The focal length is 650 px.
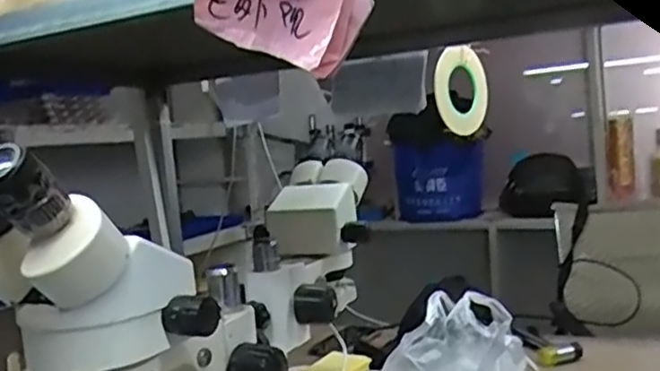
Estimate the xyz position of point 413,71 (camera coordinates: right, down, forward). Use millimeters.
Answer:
(132, -179, 1027)

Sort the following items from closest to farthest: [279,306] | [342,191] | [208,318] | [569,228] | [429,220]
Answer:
[208,318], [279,306], [342,191], [569,228], [429,220]

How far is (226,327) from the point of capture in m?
0.624

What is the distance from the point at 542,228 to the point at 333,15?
6.171ft

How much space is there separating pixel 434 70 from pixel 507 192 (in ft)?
4.310

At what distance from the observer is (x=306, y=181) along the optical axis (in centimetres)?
100.3

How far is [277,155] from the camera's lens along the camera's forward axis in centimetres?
266.8

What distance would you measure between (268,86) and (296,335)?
14.65 inches

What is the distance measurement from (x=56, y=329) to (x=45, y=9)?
1.020 ft

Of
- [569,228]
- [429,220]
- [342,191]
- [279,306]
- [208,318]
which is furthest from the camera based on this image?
[429,220]

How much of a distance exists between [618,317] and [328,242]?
3.615 ft

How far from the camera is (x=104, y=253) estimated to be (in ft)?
1.486

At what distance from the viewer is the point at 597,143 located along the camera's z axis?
7.296 feet

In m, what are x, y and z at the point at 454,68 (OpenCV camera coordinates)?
(0.201, -0.189, 1.059)

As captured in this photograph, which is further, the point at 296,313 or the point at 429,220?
the point at 429,220

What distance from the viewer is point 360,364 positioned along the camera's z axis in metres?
1.037

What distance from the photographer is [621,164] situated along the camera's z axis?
2.186 metres

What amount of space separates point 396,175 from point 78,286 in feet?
6.324

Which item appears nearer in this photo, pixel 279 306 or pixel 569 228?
pixel 279 306

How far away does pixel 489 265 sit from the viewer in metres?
2.296

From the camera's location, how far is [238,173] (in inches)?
100.84

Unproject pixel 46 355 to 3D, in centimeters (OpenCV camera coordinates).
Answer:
(-20.8, 12.4, 47.9)

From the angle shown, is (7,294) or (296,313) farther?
(296,313)
